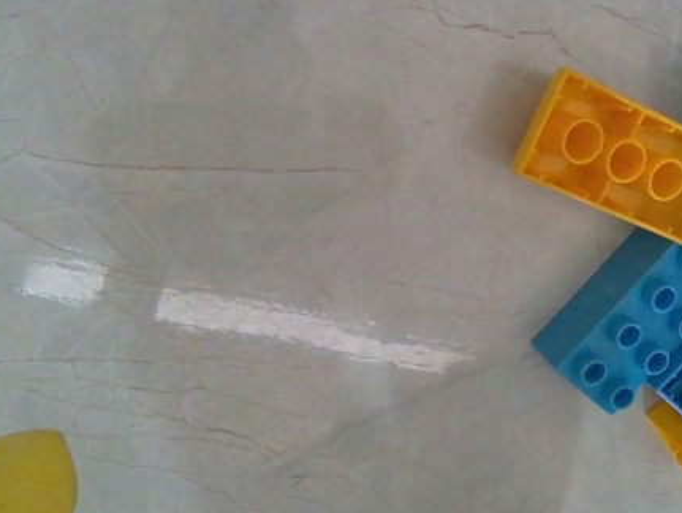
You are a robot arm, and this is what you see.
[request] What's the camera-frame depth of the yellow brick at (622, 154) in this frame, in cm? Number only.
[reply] 17.6
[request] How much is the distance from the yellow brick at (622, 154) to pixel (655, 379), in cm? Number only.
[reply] 7.9
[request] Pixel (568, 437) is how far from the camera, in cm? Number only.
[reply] 23.3
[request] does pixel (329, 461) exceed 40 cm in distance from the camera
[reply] No.
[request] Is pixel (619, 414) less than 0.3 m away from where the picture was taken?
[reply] Yes.
